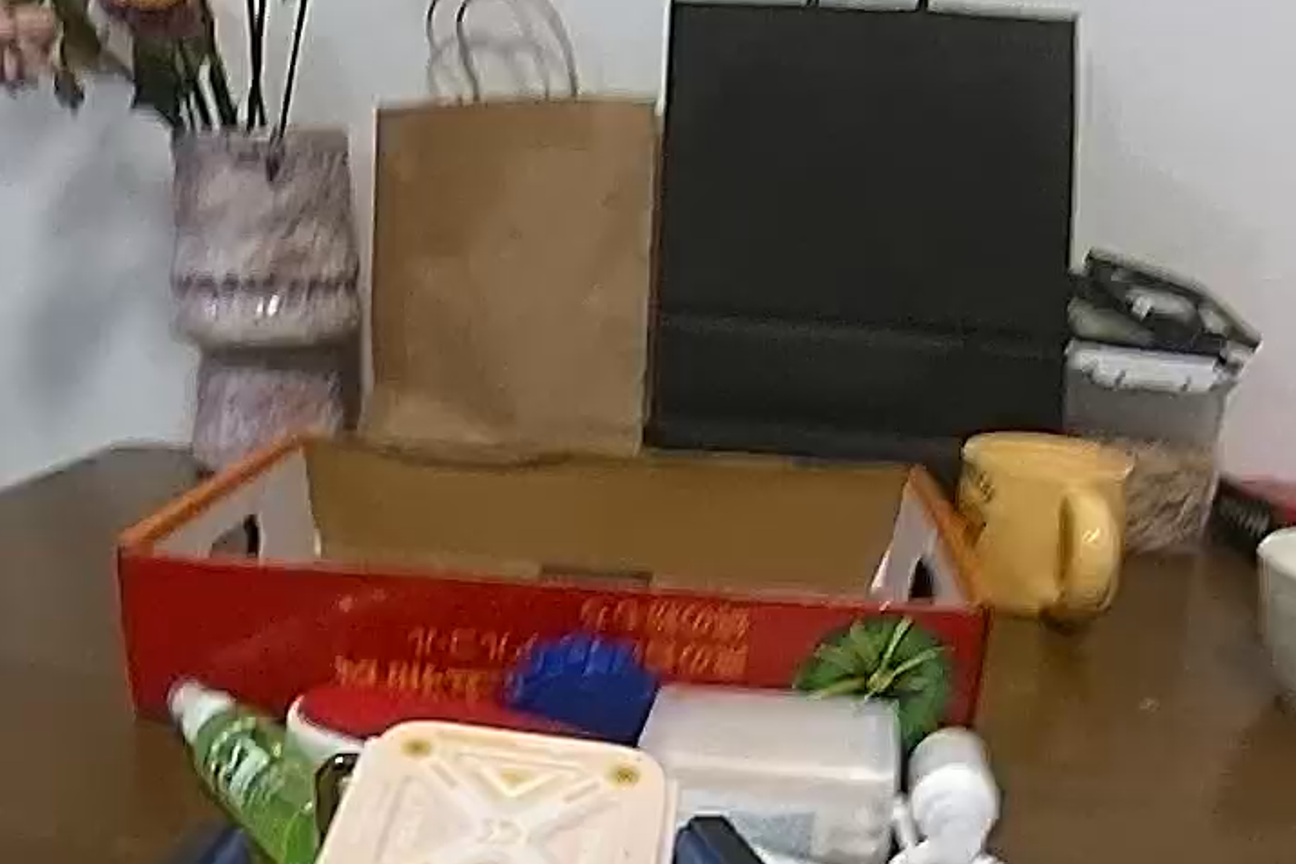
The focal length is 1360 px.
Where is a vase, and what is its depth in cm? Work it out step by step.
Location: (261, 209)
Edges: (175, 300), (358, 293)
Apparent size = √((358 − 175)² + (300 − 293)²) = 183 px
Real size ≈ 12.6 cm
Depth = focal length × real size / apparent size = 1360 × 12.6 / 183 = 93.6 cm
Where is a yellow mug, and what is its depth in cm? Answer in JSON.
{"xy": [1037, 495], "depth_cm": 64.5}
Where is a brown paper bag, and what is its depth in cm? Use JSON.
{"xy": [513, 209], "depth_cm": 87.8}
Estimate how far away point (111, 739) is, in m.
0.51
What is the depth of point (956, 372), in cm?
76.6
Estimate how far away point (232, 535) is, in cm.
62.3
